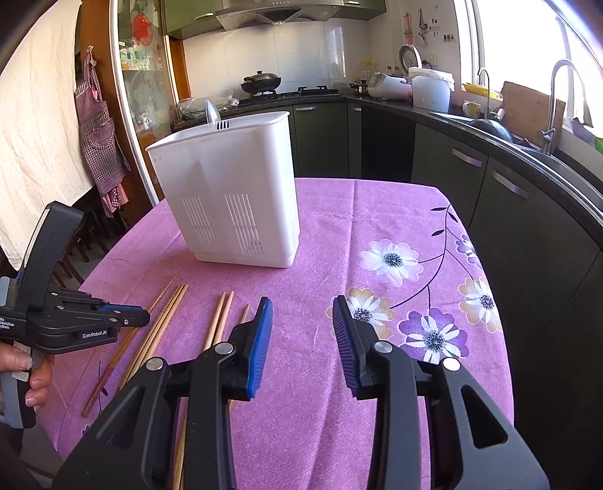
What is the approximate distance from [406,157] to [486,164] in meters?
0.482

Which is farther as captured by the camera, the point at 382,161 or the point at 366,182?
the point at 382,161

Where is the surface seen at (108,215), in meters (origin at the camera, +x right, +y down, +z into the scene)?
(-1.156, -0.202, 1.043)

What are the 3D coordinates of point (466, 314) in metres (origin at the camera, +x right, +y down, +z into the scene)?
(0.165, 0.065, 0.179)

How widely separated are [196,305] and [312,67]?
2213 mm

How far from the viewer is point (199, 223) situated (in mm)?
232

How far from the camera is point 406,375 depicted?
0.201 feet

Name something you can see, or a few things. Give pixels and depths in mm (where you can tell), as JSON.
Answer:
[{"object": "chopsticks", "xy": [219, 320], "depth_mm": 210}, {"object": "holder", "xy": [234, 192], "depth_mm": 197}, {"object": "spoon", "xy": [212, 113]}]

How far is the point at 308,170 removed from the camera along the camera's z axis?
176.4 cm

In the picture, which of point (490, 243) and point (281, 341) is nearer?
point (281, 341)

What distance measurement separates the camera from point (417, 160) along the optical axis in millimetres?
813

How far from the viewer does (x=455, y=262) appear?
231 mm

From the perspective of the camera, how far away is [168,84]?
4.002ft

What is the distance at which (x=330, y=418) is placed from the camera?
134mm

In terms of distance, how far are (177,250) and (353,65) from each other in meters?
2.259

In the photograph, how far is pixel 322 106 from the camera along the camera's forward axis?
4.692ft

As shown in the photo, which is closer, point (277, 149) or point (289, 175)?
point (277, 149)

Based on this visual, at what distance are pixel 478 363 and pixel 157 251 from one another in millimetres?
423
